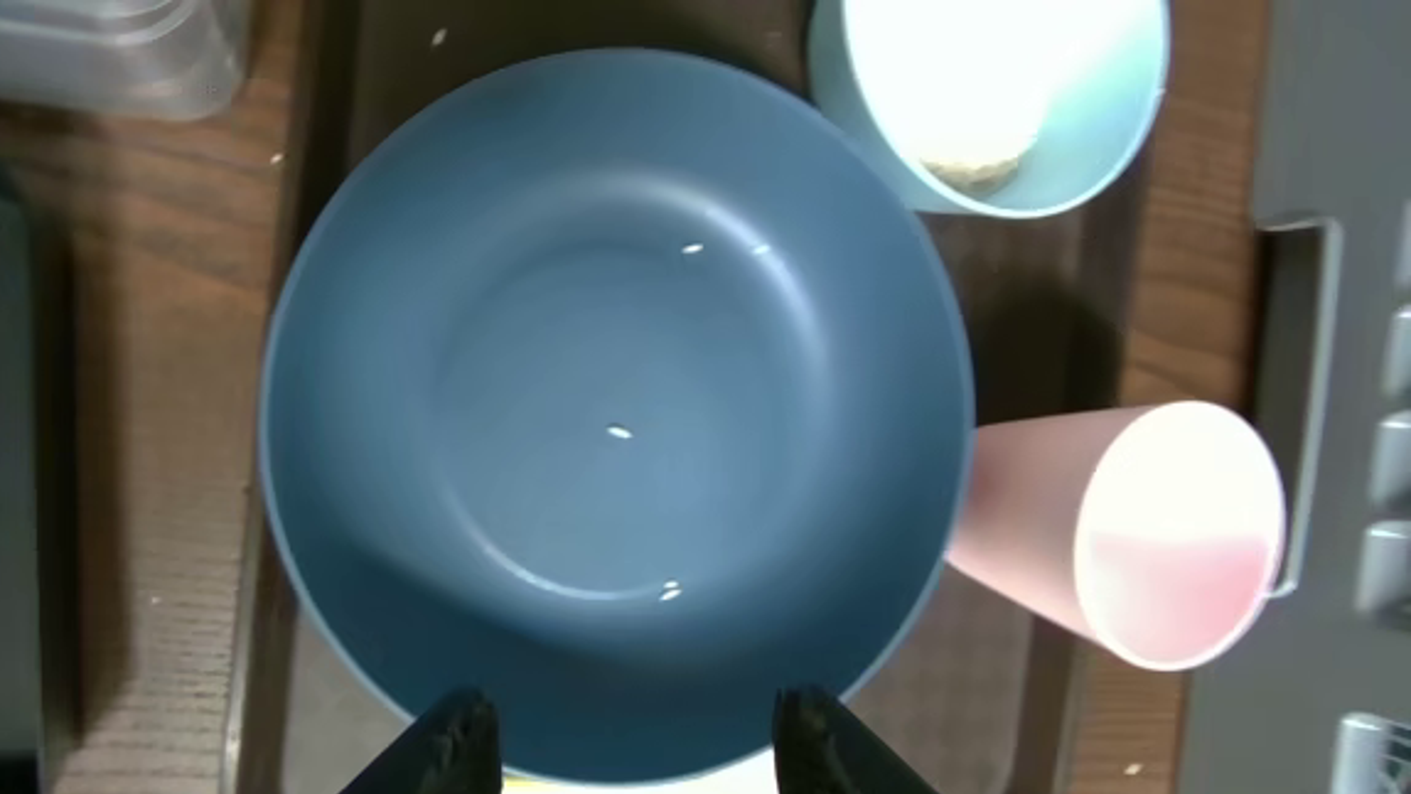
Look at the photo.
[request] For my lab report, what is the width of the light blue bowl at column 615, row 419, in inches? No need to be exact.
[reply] About 8 inches.
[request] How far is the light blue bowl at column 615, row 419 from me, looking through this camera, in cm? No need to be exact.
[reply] Around 26 centimeters.
